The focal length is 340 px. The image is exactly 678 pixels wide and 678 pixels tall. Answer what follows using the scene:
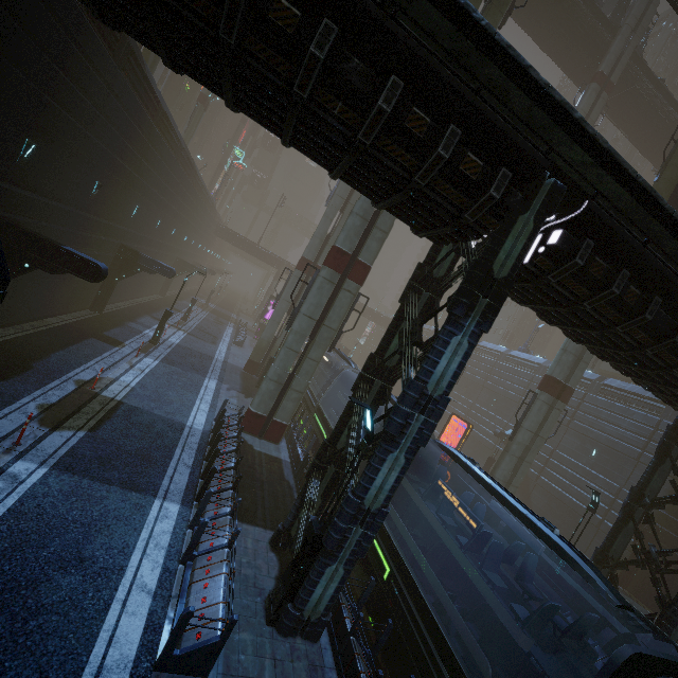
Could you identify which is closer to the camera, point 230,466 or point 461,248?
point 461,248

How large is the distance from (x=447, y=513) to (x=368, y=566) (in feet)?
10.3

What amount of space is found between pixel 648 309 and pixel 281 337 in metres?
22.3

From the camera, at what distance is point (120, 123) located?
15.5 metres

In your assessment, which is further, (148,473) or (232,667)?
(148,473)

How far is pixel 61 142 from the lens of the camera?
12.9m

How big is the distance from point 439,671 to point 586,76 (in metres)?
49.8

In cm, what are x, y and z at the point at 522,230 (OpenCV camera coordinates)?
(409, -241, 754)

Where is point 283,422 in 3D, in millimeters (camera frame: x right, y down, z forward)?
(-2817, 4212, 17172)

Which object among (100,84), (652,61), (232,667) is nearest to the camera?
(232,667)

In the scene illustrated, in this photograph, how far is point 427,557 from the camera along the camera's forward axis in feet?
35.9

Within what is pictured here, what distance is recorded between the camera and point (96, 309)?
2267cm

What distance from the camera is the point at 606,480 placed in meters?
27.0

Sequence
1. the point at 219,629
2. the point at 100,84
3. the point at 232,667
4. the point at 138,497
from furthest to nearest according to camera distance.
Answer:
the point at 100,84 → the point at 138,497 → the point at 232,667 → the point at 219,629

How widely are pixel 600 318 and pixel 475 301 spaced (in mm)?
3928

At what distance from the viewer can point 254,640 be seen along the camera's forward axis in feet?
24.5

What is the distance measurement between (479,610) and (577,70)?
48.0 metres

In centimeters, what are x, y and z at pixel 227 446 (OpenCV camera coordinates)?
(-447, 430, 1355)

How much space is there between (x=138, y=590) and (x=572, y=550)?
9.21 m

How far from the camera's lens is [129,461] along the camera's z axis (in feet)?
35.6

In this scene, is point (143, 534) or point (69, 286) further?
point (69, 286)

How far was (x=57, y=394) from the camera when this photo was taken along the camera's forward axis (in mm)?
12250

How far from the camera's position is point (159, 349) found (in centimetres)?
2217
